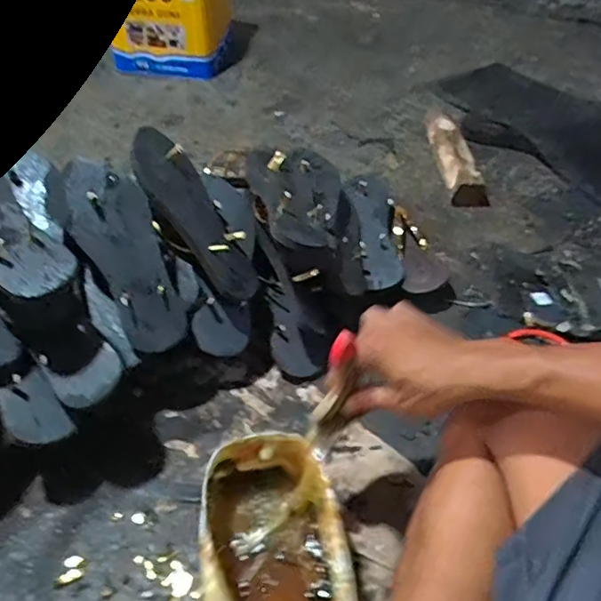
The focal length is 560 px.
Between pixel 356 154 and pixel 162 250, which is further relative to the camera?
pixel 356 154

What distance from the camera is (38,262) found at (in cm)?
54.7

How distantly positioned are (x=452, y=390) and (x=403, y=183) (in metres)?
0.666

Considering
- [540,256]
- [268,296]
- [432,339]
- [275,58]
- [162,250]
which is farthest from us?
[275,58]

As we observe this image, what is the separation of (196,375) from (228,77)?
0.861 metres

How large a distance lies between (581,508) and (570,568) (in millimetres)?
45

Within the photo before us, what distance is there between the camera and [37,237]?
0.564 m

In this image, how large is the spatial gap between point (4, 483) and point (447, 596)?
1.555 ft

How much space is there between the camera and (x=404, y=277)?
31.68 inches

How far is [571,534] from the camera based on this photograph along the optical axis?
0.423m

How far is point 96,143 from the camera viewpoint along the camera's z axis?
1.127 m

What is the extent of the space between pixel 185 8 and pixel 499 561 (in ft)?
3.990

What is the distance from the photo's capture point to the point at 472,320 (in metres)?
0.803

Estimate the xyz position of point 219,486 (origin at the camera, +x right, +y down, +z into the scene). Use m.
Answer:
(-0.087, 0.199, 0.597)

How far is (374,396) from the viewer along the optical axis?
0.498 metres

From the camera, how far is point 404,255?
83.5cm

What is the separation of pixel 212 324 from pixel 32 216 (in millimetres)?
237

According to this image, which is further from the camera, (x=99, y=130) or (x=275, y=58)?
(x=275, y=58)

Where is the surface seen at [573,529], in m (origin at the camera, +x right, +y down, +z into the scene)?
(0.207, 0.173, 0.423)

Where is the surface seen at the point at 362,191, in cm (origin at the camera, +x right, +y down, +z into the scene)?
(10.0, -17.6, 90.2)

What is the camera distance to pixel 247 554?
0.555 metres

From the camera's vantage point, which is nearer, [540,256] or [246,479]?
[246,479]

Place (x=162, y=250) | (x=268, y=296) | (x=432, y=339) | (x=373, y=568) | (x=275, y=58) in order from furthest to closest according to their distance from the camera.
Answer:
(x=275, y=58)
(x=268, y=296)
(x=162, y=250)
(x=373, y=568)
(x=432, y=339)
